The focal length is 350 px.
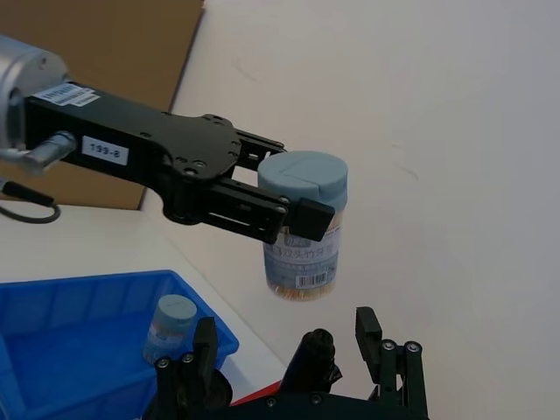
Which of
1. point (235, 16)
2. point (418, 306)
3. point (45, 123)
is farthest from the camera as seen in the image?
point (235, 16)

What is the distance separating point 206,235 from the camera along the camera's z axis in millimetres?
691

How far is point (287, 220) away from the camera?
0.174m

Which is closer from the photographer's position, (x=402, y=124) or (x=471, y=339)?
(x=471, y=339)

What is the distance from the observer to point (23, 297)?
38.7cm

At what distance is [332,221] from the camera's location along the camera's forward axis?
0.186 meters

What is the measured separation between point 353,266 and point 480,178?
0.193 m

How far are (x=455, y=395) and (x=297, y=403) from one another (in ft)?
1.199

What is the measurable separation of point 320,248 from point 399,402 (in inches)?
3.48

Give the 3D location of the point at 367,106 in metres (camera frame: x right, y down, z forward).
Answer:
(0.127, -0.148, 0.487)

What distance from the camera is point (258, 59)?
0.639m

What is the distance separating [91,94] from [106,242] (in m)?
0.552

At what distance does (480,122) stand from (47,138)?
41.8 centimetres

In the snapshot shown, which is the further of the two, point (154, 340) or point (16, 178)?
point (16, 178)

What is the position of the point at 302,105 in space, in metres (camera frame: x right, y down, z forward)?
(0.040, -0.172, 0.564)

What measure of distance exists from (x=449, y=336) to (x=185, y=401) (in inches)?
14.33

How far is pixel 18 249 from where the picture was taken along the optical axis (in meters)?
0.551

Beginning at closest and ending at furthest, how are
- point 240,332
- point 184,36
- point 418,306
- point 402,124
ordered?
point 418,306 → point 402,124 → point 240,332 → point 184,36

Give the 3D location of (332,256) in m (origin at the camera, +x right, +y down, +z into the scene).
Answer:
(0.032, 0.027, 0.204)

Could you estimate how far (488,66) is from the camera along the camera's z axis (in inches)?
15.47

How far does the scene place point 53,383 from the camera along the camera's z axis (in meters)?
0.369

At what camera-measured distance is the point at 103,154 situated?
162 millimetres
